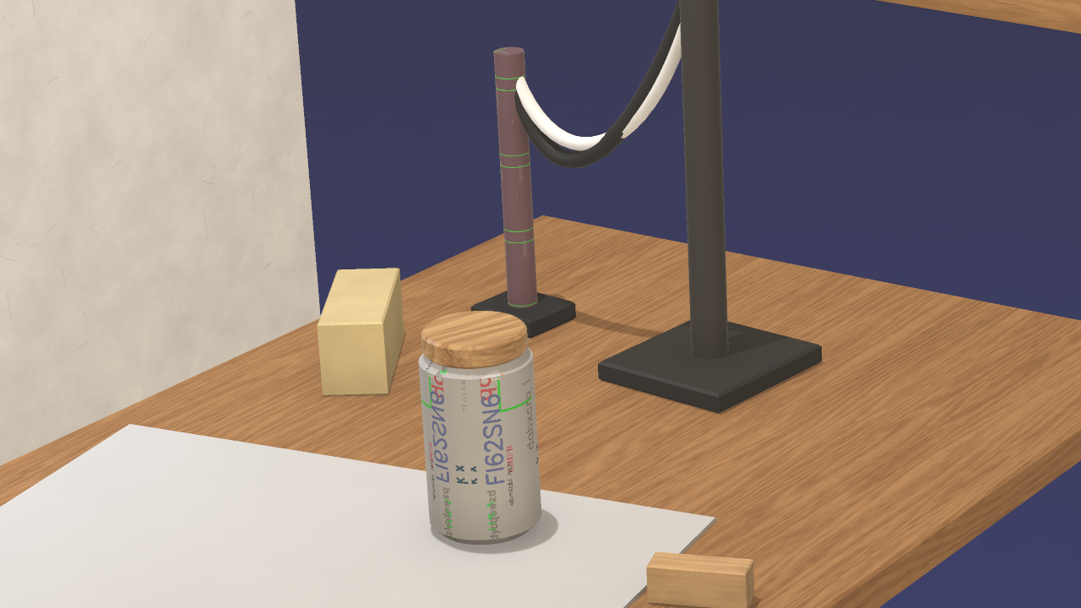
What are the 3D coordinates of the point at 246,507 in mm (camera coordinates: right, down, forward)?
(-192, 133, 1877)

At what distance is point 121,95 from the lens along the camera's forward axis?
7.833 ft

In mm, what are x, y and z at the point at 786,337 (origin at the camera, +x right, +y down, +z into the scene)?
(178, 24, 2083)

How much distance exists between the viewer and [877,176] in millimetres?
4611

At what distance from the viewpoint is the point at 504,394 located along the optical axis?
1768mm

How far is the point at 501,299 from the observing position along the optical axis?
86.14 inches

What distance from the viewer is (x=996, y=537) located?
332.3cm

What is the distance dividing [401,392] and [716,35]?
13.47 inches

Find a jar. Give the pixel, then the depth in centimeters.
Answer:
(480, 427), 177.0 centimeters

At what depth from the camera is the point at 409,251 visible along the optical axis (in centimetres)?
437.8

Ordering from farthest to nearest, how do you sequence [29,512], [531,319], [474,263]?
1. [474,263]
2. [531,319]
3. [29,512]

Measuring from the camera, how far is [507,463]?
1.783 meters

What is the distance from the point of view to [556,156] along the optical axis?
210.1 cm

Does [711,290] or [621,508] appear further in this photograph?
[711,290]

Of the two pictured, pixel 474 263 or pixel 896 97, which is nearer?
pixel 474 263

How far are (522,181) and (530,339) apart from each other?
0.389ft

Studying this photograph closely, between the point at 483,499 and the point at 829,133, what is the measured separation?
10.260ft

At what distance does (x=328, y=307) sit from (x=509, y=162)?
7.02 inches
